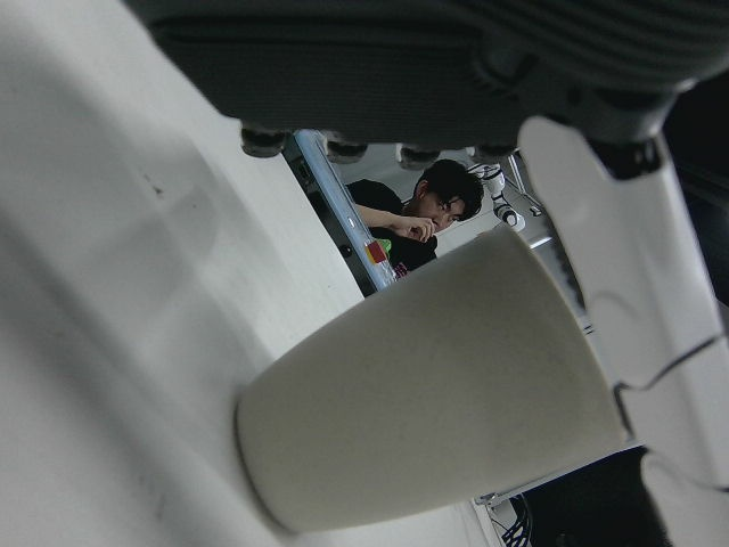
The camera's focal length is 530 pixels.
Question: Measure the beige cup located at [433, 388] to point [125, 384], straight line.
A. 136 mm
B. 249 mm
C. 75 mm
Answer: C

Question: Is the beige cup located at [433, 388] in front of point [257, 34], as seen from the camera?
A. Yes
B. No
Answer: B

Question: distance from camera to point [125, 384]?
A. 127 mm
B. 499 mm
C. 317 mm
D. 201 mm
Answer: A

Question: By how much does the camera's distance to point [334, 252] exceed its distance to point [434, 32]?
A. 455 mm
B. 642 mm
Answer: A

